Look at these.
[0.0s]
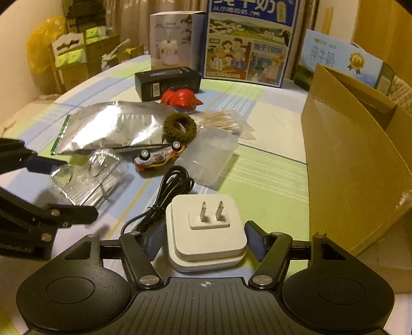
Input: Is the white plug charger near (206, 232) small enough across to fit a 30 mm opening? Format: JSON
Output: {"value": false}
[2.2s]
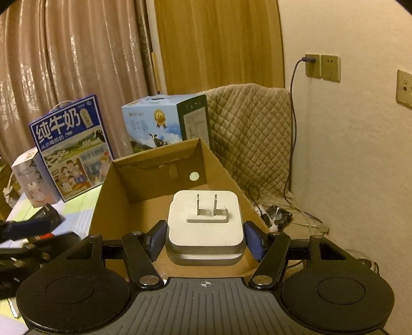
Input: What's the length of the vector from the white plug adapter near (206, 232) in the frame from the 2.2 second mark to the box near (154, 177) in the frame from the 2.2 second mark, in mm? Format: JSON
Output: {"value_mm": 353}
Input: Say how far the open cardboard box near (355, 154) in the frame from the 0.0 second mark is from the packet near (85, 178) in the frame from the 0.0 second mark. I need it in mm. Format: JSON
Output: {"value_mm": 244}
